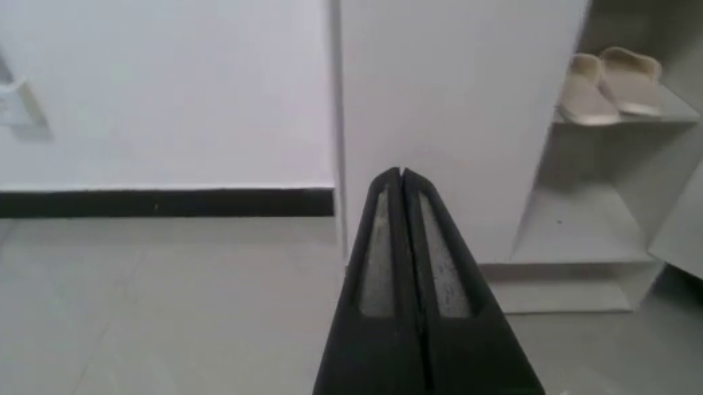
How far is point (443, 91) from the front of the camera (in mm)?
438

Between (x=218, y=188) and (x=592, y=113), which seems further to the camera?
(x=218, y=188)

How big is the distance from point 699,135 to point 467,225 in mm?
295

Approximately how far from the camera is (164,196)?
31.61 inches

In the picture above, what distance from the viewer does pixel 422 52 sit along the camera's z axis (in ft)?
1.354

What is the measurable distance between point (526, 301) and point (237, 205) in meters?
0.533

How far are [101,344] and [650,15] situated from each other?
3.064 ft

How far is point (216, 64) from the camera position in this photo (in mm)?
671

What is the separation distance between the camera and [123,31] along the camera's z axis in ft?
2.107

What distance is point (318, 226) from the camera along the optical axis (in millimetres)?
817

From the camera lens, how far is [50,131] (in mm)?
736

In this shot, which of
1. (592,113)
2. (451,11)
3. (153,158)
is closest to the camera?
(451,11)

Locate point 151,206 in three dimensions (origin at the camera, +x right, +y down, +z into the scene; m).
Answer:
(-0.369, 0.017, 0.814)

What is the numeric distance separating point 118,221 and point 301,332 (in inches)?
16.90

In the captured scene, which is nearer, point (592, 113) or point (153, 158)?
point (592, 113)

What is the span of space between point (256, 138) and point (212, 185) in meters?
0.133

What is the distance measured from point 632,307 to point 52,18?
99.2 centimetres

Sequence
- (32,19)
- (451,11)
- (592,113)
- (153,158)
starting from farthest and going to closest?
(153,158), (32,19), (592,113), (451,11)

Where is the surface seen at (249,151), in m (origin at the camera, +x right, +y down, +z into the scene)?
(-0.176, -0.079, 0.761)

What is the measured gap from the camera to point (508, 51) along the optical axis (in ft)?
1.358

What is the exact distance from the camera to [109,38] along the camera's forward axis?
0.647 m

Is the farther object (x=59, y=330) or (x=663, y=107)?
(x=59, y=330)

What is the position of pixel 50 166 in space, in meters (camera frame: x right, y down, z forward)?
(-0.529, -0.054, 0.775)
